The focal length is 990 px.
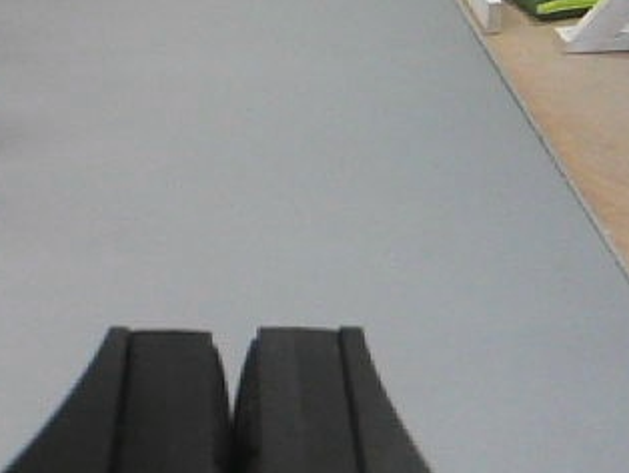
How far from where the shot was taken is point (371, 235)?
1.70 metres

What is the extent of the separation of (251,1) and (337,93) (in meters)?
0.56

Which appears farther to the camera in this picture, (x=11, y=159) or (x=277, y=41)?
(x=277, y=41)

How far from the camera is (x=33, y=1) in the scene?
100.43 inches

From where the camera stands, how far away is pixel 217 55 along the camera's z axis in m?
2.27

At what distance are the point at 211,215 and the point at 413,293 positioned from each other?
393 mm

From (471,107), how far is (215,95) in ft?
1.77

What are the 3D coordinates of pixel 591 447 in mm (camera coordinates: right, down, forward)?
(347, 264, 1328)

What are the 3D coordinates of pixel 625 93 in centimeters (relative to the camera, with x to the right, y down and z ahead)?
(63.6, -29.7, 208.8)

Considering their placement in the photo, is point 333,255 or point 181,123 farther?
point 181,123

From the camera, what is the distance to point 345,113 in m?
2.04

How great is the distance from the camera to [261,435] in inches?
4.23

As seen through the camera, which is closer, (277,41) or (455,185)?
(455,185)

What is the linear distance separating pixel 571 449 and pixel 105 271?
75.0 centimetres

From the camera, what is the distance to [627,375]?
143.8cm

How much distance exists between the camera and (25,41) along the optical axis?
2343 millimetres

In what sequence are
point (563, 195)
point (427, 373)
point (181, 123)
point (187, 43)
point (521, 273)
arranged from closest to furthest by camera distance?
point (427, 373), point (521, 273), point (563, 195), point (181, 123), point (187, 43)

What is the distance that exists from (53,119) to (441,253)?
0.88 metres

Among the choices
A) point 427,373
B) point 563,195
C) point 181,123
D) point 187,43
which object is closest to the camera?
point 427,373

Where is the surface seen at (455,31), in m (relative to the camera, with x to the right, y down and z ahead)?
(0.336, -0.491, 2.373)

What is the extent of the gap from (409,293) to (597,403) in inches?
12.63

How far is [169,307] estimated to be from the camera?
1537mm

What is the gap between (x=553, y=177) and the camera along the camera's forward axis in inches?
72.85
